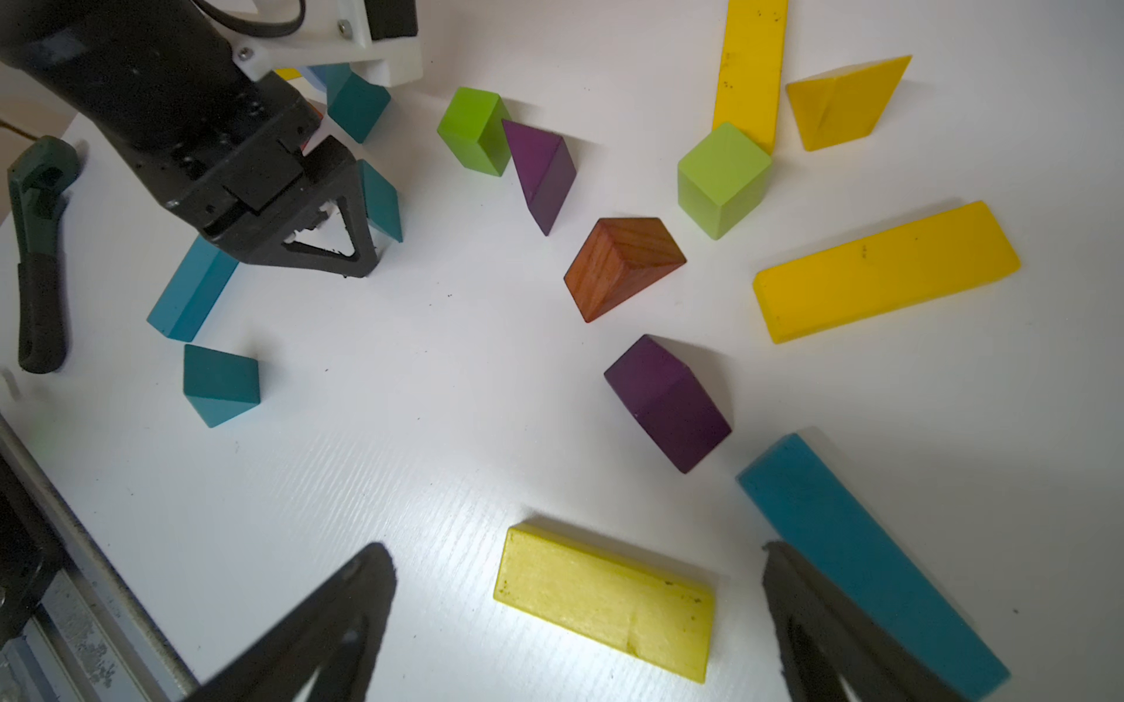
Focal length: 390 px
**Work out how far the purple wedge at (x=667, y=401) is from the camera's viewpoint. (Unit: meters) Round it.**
~0.16 m

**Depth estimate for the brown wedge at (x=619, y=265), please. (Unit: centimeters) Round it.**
~18 cm

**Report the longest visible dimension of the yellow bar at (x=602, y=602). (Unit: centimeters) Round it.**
~9 cm

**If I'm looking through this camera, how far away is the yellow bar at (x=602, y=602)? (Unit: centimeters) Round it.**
~16 cm

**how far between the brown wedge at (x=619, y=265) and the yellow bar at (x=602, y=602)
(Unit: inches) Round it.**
~5 in

